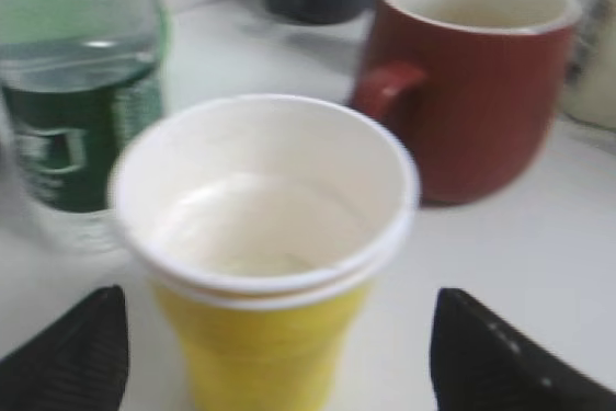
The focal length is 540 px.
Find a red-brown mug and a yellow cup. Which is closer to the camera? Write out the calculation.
Red-brown mug: at (460, 75), depth ≈ 20.4 cm
Yellow cup: at (263, 206), depth ≈ 15.7 cm
Compare the depths: 15.7 < 20.4
Closer to the camera: yellow cup
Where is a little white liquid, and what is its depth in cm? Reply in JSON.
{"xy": [247, 225], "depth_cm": 15.6}
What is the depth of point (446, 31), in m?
0.20
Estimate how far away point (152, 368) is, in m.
0.18
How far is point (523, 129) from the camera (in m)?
0.22
